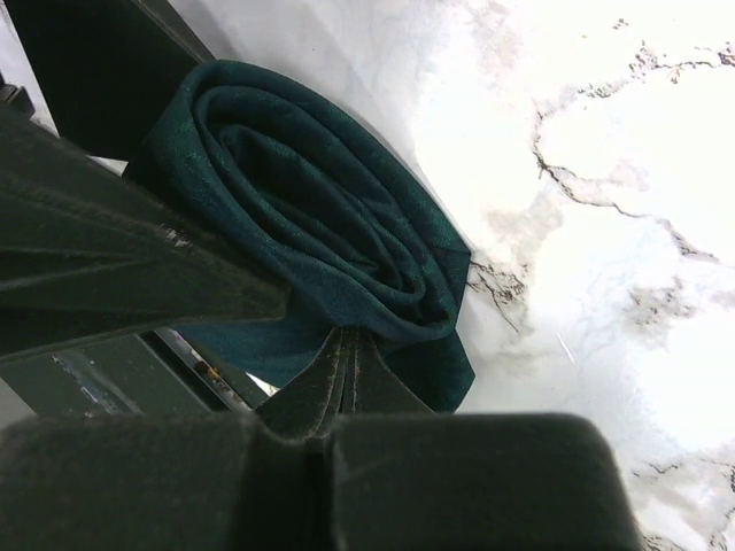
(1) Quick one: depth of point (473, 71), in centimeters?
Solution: Point (473, 71) sits about 12.6 cm away.
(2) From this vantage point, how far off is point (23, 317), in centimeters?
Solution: Looks like 10.2 cm.
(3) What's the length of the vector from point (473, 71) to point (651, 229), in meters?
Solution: They're about 0.065 m apart.
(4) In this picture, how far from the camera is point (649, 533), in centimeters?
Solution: I'd say 15.2 cm.
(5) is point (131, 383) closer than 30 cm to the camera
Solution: Yes
